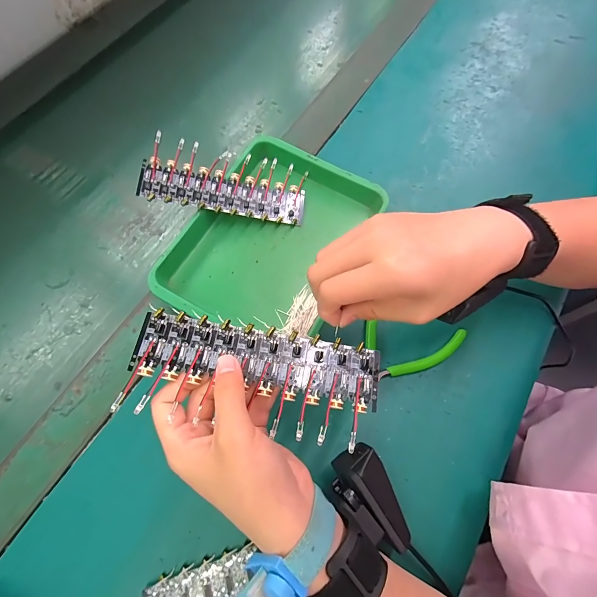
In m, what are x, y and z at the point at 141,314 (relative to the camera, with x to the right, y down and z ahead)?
(-0.151, 0.016, 0.323)

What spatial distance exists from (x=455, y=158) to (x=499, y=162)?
54 millimetres

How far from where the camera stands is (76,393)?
29.6cm

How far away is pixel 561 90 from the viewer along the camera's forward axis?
1.468 feet

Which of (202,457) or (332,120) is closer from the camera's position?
(202,457)

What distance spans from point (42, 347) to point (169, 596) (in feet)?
0.78

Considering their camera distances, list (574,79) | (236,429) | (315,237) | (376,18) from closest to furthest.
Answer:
1. (236,429)
2. (315,237)
3. (574,79)
4. (376,18)

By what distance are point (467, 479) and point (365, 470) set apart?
0.376 feet

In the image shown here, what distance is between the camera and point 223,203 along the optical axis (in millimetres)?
341

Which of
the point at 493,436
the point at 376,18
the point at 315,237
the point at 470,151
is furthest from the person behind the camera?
the point at 376,18

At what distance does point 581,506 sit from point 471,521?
0.12 m

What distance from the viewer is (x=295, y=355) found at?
0.757ft

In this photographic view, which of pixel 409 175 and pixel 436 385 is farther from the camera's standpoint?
pixel 409 175

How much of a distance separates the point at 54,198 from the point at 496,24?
25.27 inches

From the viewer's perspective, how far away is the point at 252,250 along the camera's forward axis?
0.35m

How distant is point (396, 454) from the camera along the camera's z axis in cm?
28.5

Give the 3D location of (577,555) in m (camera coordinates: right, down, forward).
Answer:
(0.144, 0.132, 0.174)

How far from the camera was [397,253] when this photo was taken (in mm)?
191

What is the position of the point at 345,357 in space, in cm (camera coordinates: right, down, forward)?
(3.3, 4.0, 23.3)

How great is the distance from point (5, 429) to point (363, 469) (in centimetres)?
88.5

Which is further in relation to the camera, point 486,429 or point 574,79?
point 574,79

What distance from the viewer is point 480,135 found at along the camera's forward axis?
412 millimetres

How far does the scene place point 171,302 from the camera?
303mm
